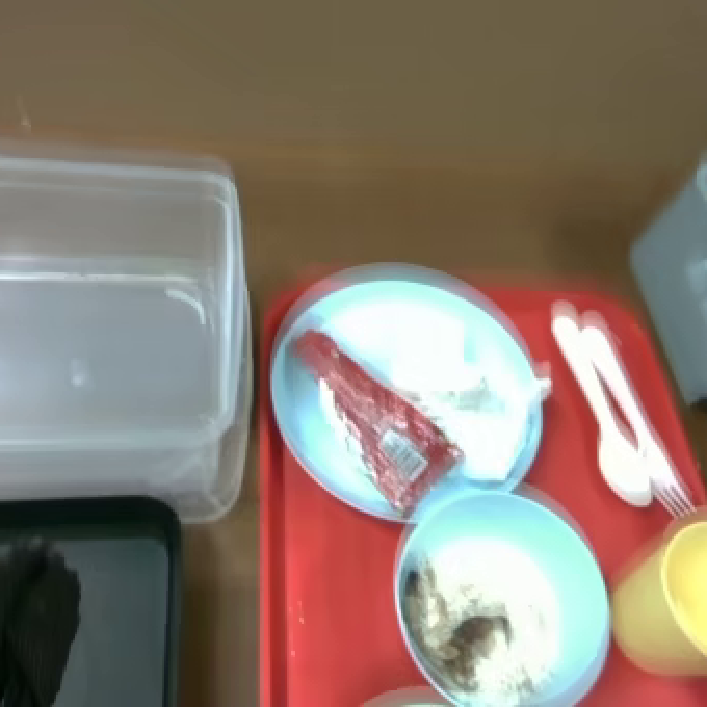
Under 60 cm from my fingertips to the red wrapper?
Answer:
Yes.
